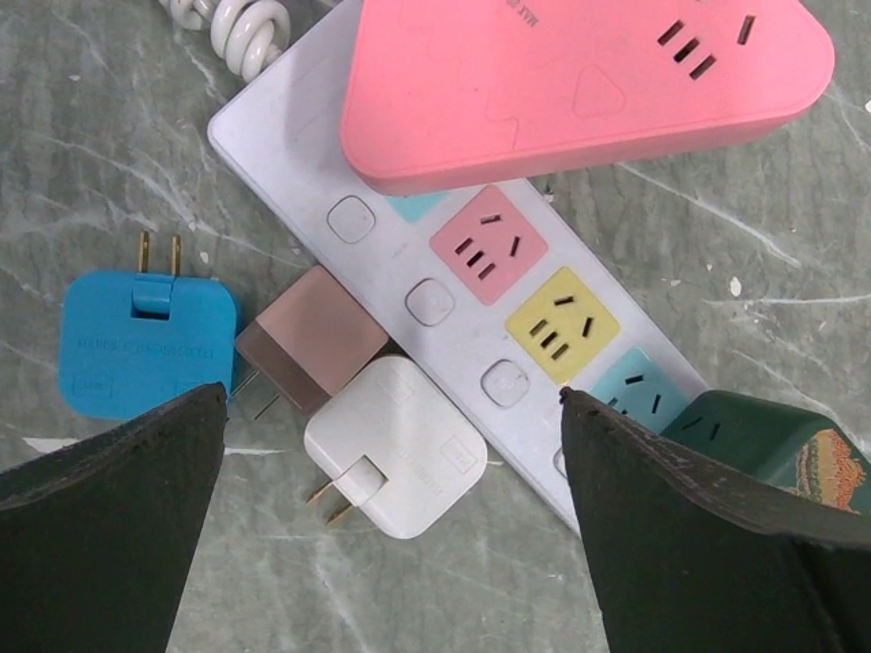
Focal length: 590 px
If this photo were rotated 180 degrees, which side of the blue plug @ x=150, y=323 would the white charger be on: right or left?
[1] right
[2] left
[2]
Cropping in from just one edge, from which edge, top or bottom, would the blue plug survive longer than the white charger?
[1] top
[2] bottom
[2]
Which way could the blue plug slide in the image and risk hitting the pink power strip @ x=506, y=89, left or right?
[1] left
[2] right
[2]
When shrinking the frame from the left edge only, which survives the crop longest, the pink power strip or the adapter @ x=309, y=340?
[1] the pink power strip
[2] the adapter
[1]
